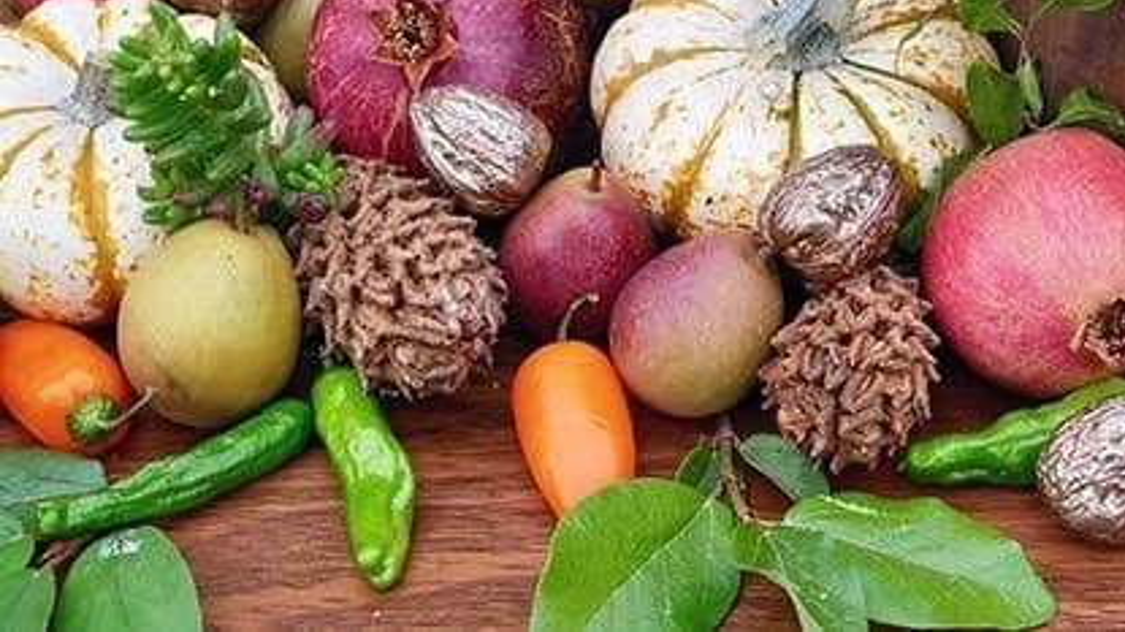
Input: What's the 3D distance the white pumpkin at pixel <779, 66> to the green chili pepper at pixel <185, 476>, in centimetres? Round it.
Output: ~21 centimetres
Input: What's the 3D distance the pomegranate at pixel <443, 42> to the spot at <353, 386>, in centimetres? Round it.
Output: ~11 centimetres
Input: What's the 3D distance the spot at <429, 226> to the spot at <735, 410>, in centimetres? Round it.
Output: ~10 centimetres
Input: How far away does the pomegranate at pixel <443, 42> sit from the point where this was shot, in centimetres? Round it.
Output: ~98 centimetres
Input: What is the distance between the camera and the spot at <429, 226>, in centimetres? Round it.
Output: ~93 centimetres
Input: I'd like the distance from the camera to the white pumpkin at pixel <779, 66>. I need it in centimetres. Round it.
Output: ~99 centimetres
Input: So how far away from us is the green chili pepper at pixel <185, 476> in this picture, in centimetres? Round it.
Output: ~91 centimetres
